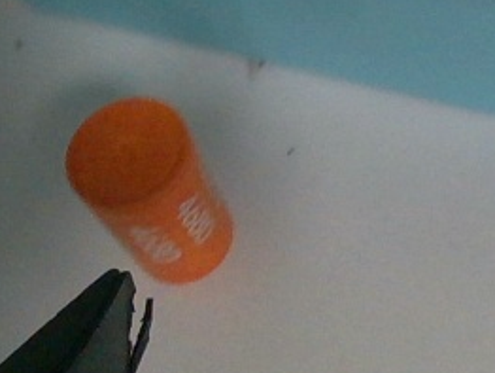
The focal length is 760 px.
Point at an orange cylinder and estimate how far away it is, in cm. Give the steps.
Pixel: (133, 165)
Endpoints: (110, 228), (197, 153)
Apparent span = √((197 - 110)² + (228 - 153)²) = 115 px
Real span ≈ 4.1 cm
Depth = focal length · real span / apparent span = 760 · 4.1 / 115 = 27.1 cm
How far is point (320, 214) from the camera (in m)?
0.340
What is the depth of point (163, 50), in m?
0.395
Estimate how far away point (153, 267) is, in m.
0.307
